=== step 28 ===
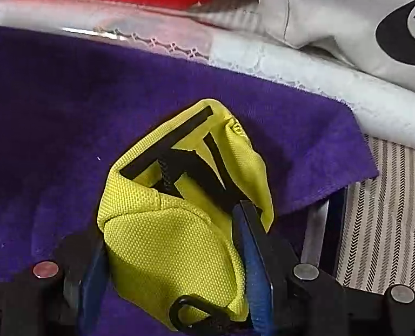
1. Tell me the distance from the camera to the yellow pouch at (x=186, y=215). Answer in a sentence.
In camera coordinates, the yellow pouch at (x=186, y=215) has a depth of 10.0 cm.
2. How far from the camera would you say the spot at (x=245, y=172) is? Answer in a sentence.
The range from the camera to the spot at (x=245, y=172) is 15.3 cm.
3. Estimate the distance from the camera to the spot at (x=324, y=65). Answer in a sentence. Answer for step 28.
The distance between the lens and the spot at (x=324, y=65) is 19.8 cm.
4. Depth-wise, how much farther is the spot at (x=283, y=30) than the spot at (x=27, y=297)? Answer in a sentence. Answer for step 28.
The extra depth of the spot at (x=283, y=30) over the spot at (x=27, y=297) is 15.1 cm.
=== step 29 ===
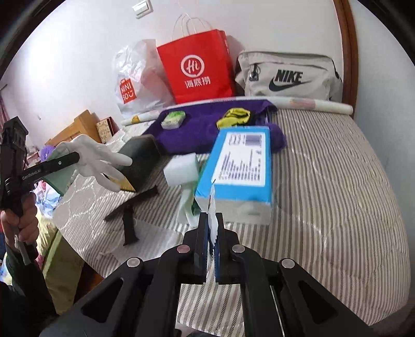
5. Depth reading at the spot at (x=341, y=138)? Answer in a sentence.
The z-distance from the camera to the spot at (x=341, y=138) is 28.3 cm.
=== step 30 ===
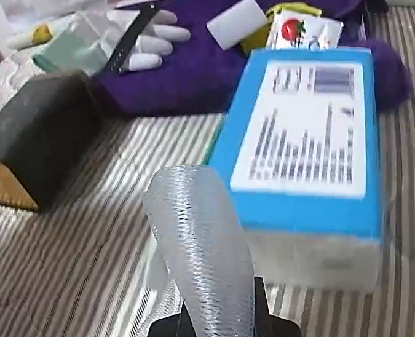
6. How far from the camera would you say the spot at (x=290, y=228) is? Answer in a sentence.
The z-distance from the camera to the spot at (x=290, y=228) is 15.7 cm.
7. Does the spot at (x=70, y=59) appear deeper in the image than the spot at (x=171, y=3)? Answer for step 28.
No.
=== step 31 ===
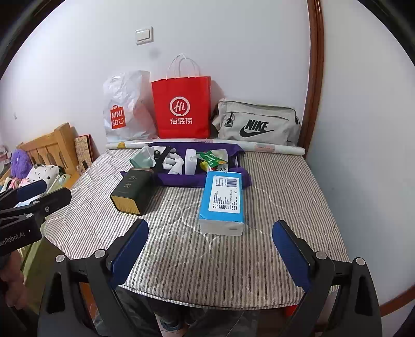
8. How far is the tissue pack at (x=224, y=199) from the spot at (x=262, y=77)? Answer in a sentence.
As the crow flies, the tissue pack at (x=224, y=199) to the spot at (x=262, y=77) is 60.2 cm.
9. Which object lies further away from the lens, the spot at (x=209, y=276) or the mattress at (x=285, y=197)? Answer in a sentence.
Comparing the spot at (x=209, y=276) with the mattress at (x=285, y=197), the object at greater depth is the mattress at (x=285, y=197).
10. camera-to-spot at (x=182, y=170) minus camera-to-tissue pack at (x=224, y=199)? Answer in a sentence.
How much farther the spot at (x=182, y=170) is than the tissue pack at (x=224, y=199) from the camera: 17.3 cm.
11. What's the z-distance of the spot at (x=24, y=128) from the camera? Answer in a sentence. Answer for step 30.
The spot at (x=24, y=128) has a depth from the camera of 27.6 cm.
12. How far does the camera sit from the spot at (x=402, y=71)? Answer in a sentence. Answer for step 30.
Looking through the camera, the spot at (x=402, y=71) is about 26.6 cm away.
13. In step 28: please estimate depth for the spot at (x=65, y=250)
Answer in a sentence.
The spot at (x=65, y=250) has a depth from the camera of 8.7 cm.
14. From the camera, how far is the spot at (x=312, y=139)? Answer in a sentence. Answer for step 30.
The estimated depth of the spot at (x=312, y=139) from the camera is 18.8 cm.
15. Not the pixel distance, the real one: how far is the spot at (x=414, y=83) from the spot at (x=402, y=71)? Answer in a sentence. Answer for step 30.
The vector from the spot at (x=414, y=83) to the spot at (x=402, y=71) has a length of 4.0 cm.
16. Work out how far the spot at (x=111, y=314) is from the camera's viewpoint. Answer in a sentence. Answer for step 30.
The camera is separated from the spot at (x=111, y=314) by 21.4 cm.
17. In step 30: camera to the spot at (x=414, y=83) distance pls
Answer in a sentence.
In camera coordinates, the spot at (x=414, y=83) has a depth of 29.4 cm.
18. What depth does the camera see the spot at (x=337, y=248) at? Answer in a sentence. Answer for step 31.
The camera is separated from the spot at (x=337, y=248) by 27.4 cm.
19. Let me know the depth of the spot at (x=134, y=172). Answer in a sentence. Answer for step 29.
The camera is separated from the spot at (x=134, y=172) by 28.8 cm.
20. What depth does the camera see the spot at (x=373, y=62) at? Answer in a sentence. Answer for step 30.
From the lens, the spot at (x=373, y=62) is about 25.9 cm away.
